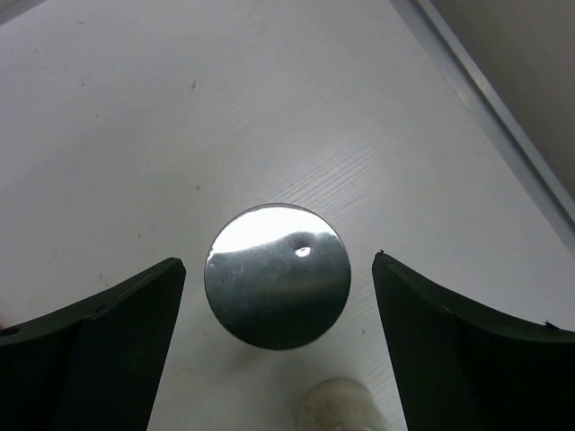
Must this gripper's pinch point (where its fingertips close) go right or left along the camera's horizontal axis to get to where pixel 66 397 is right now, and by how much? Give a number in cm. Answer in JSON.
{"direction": "left", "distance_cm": 4.1}

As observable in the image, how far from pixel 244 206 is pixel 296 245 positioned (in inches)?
6.25

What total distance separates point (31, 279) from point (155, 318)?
0.23 m

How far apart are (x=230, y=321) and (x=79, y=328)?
65mm

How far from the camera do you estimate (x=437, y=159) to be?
11.77 inches

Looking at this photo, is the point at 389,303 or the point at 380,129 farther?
the point at 380,129

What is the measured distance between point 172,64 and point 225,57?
47 mm

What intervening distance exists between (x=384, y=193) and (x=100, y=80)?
0.863 feet

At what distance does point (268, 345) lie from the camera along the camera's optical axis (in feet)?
0.45

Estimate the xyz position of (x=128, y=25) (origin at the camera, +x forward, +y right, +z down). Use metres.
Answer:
(0.311, -0.143, -0.172)

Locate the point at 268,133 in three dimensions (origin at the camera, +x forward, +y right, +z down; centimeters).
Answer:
(30.0, -1.8, -7.2)

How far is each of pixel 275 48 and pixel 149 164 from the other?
0.487ft

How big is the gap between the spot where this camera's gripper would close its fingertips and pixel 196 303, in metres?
0.16

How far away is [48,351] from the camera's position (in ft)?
0.22

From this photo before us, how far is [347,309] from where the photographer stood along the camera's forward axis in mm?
283

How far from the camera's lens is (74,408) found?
75 mm

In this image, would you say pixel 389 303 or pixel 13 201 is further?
pixel 13 201

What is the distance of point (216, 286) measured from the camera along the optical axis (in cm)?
13.8

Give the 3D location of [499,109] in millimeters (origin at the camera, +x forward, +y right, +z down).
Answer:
(314, 188, -97)

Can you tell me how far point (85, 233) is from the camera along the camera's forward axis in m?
0.29

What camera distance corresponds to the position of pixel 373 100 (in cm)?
30.4

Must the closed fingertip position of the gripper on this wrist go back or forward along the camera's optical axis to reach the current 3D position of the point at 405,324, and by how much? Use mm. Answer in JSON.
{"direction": "back", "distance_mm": 41}

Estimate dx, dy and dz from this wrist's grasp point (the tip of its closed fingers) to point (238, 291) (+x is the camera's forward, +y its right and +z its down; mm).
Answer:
(-11, -15, 9)

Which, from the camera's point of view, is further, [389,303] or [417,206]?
[417,206]

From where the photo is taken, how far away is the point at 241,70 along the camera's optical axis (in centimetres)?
30.6

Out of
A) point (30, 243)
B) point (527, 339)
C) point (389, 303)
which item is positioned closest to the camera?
point (527, 339)

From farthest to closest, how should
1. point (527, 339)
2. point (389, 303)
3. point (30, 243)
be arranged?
1. point (30, 243)
2. point (389, 303)
3. point (527, 339)
